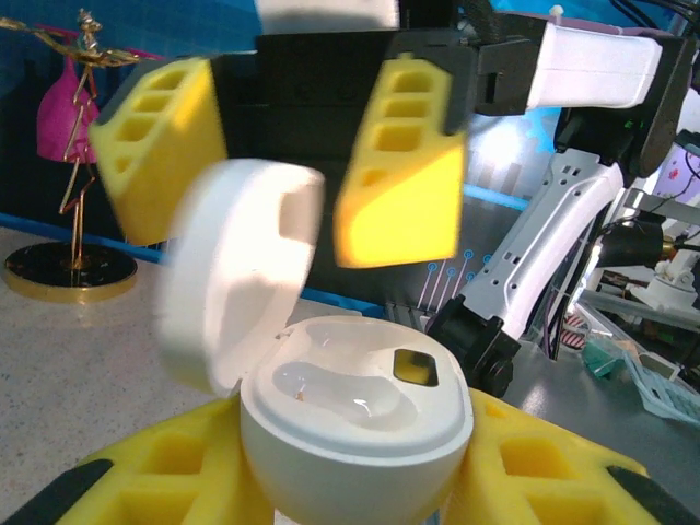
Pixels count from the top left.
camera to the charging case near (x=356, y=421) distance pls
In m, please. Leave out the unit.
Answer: 0.064
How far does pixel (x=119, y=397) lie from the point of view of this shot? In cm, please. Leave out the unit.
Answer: 40.9
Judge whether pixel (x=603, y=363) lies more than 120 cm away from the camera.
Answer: no
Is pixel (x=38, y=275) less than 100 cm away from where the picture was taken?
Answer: yes
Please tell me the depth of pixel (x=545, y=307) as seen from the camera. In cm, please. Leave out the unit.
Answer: 76.3
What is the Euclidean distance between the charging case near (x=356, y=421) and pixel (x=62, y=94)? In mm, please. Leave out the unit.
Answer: 693
